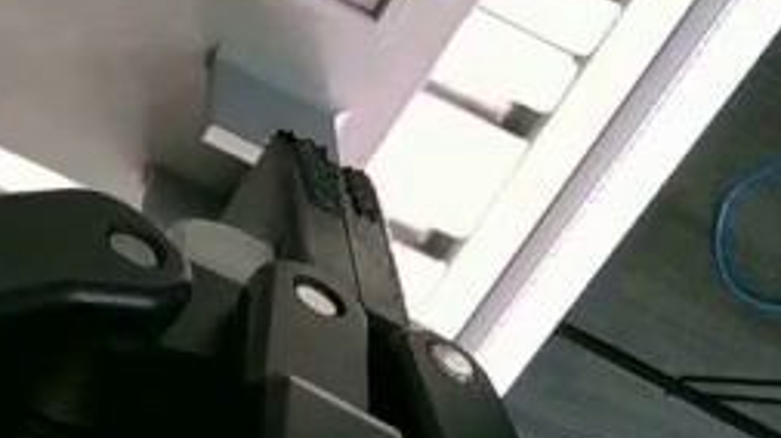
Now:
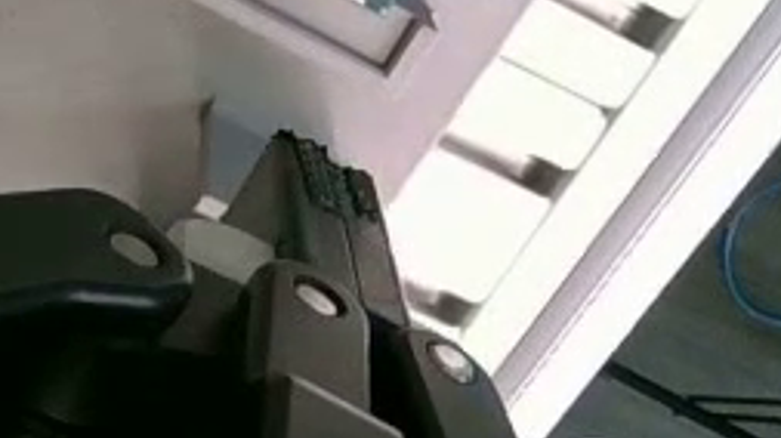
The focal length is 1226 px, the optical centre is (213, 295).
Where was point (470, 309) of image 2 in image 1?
[453, 245]
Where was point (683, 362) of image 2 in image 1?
[675, 345]
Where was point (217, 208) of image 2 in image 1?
[223, 146]
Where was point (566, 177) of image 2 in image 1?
[541, 120]
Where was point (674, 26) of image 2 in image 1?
out of view
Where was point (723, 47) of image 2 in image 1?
out of view
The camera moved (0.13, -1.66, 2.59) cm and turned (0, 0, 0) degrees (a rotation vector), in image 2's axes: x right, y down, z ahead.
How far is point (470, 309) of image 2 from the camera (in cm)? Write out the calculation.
In image 1: (453, 245)
Lens distortion: small
Corrected for the turn = (453, 245) rotated by (0, 0, 0) degrees = (453, 245)
Parallax in y = 245 - 309 = -64 px
Pixels from centre = 245 - 295 = -50 px
Depth = (focal length * move down - pixels from centre * move ahead) / parallax = (1226 * (-1.66) - (-50) * 2.59) / (-64) = (-2035.16 - (-129.5)) / (-64) = -1905.66 / (-64) = 29.8 cm
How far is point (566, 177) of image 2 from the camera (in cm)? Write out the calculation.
In image 1: (541, 120)
Lens distortion: small
Corrected for the turn = (541, 120) rotated by (0, 0, 0) degrees = (541, 120)
Parallax in y = 120 - 177 = -57 px
Pixels from centre = 120 - 295 = -175 px
Depth = (focal length * move down - pixels from centre * move ahead) / parallax = (1226 * (-1.66) - (-175) * 2.59) / (-57) = (-2035.16 - (-453.25)) / (-57) = -1581.91 / (-57) = 27.8 cm
